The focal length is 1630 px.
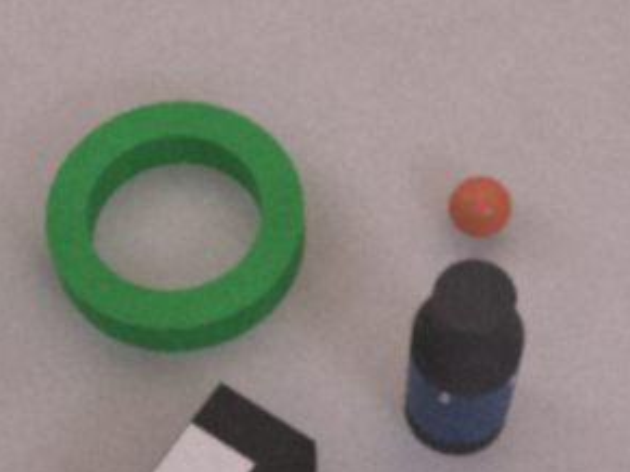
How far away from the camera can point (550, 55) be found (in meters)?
0.763

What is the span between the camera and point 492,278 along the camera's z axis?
592mm

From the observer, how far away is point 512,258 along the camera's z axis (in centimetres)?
71.4

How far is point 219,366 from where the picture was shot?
2.266 feet

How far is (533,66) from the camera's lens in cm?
76.1

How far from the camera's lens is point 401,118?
749 mm

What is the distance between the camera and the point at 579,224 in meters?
0.721

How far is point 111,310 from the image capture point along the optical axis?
2.223 feet
